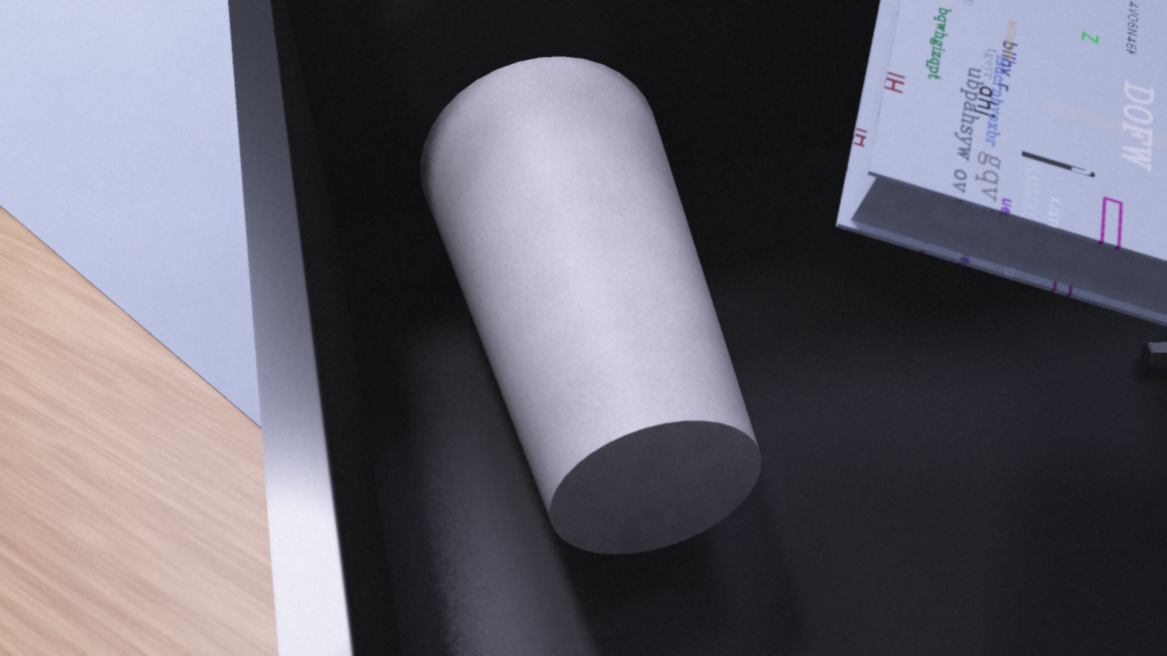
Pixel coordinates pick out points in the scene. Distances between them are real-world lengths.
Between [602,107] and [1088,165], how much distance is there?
0.13 metres

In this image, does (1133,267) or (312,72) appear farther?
(312,72)

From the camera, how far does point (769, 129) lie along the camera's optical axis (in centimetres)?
36.3

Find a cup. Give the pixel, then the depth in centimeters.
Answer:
[591, 303], 24.6 centimeters

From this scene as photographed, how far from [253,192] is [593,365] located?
8.3 centimetres

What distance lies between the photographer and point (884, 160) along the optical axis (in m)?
0.19

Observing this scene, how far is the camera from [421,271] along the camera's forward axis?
33.6cm

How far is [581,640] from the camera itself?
0.844 ft

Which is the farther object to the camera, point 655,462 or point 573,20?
point 573,20

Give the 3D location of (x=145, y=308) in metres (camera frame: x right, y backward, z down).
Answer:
(-0.124, -0.330, -0.006)

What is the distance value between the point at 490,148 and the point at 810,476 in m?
0.11

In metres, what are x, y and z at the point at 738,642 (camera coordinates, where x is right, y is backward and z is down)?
(0.034, -0.257, 0.069)

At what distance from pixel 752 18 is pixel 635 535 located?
0.516 ft

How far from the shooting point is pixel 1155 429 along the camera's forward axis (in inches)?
11.63

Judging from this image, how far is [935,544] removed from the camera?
10.75 inches

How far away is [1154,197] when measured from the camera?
19.0 cm

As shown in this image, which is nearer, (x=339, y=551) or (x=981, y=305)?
(x=339, y=551)

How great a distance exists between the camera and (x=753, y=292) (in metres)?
0.33
